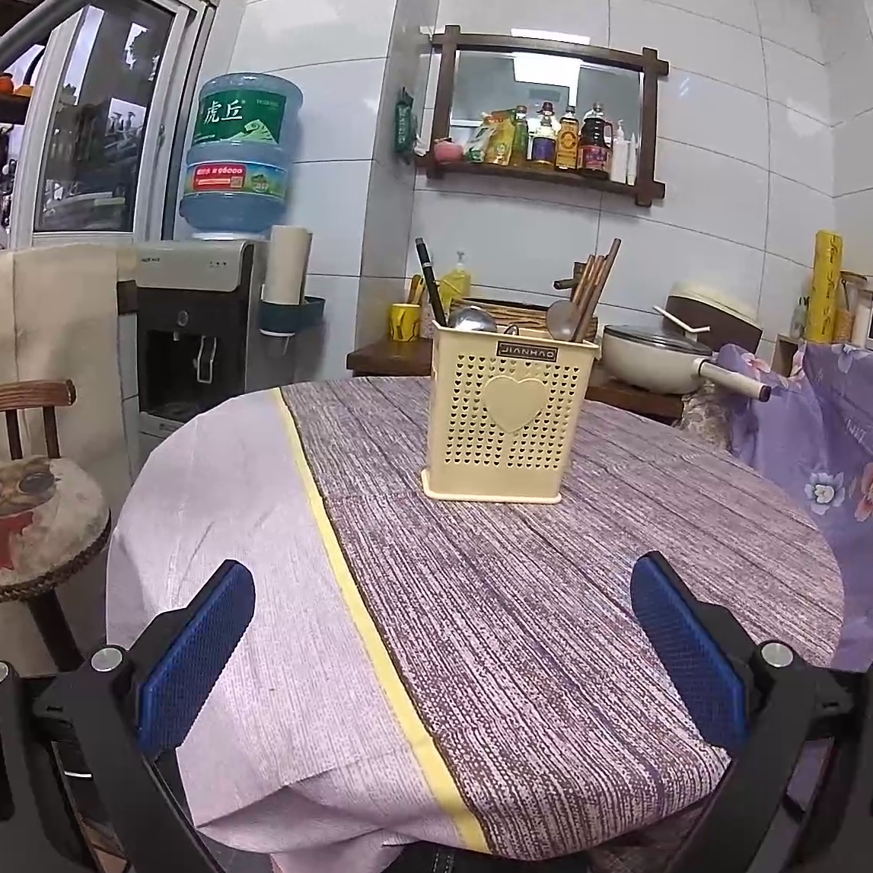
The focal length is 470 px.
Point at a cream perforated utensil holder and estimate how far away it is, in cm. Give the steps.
Position in the image: (505, 421)
Opposite edges: (429, 409), (576, 422)
Size in pixels = sqrt((576 - 429)^2 + (422 - 409)^2) = 148 px
Real size ≈ 13.4 cm
Depth = focal length * real size / size in pixels = 470 * 13.4 / 148 = 42.6 cm
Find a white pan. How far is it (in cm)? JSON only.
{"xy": [661, 360], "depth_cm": 94.9}
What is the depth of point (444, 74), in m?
1.211
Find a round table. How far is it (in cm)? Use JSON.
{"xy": [593, 600], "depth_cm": 29.6}
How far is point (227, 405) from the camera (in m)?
0.597
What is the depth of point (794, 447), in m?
0.892
